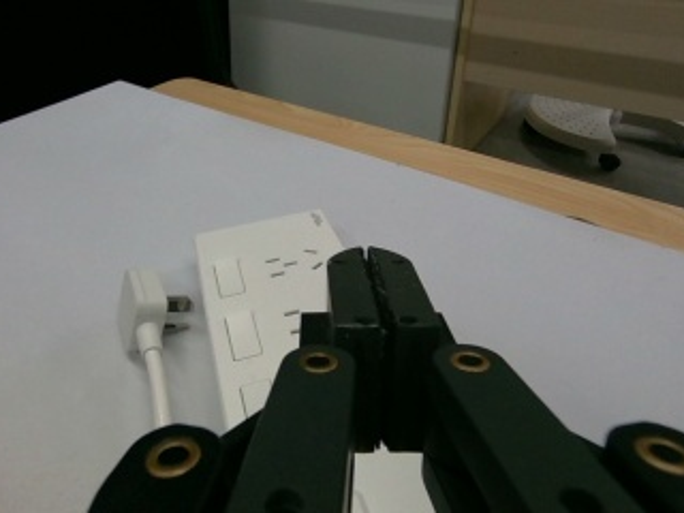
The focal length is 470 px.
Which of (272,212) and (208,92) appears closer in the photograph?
(272,212)

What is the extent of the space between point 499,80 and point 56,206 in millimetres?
1267

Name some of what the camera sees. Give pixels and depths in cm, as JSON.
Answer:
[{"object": "strip", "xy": [261, 306], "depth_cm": 23.9}]

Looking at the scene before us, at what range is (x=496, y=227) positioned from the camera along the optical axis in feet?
1.092

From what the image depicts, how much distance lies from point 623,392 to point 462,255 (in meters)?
0.119

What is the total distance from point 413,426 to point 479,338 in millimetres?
188

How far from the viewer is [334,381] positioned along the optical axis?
0.065 metres

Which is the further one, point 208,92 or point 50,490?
point 208,92

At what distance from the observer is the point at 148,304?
0.748 ft

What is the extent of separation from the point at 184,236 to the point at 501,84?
124.9 cm

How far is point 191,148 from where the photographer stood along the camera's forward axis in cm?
43.4

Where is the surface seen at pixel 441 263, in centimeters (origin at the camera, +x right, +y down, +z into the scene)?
(6.4, 0.5, 30.4)

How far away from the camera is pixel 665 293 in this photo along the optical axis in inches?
11.07

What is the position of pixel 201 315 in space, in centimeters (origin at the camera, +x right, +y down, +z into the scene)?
(-8.2, 3.4, 26.9)

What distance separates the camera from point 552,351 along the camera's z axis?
24.8 centimetres

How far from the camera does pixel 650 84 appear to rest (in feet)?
3.817

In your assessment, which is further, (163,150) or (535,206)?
(163,150)

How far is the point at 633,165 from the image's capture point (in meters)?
1.606
